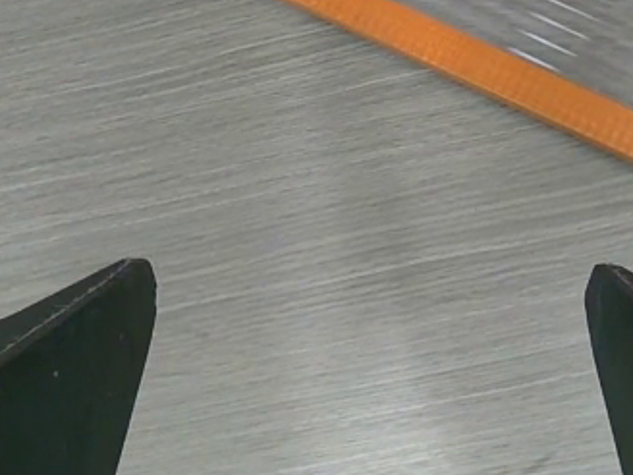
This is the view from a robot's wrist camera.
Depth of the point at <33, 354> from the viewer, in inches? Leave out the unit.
4.1

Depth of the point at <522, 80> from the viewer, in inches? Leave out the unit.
12.9

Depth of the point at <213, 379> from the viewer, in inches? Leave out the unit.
14.4

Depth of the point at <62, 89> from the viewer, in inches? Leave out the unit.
15.2

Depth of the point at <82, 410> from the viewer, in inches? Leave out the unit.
4.7

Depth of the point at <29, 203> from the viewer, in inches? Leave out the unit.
15.2

